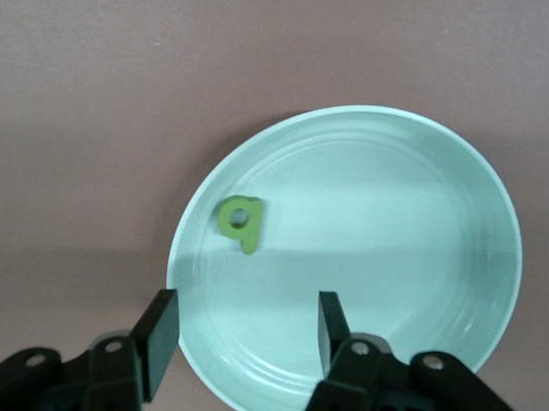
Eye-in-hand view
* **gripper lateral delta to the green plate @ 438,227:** 10.9 cm to the right.
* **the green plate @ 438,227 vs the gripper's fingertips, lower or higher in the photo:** Higher.
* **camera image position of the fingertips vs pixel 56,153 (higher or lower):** Lower.
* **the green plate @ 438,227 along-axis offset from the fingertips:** 7.3 cm.
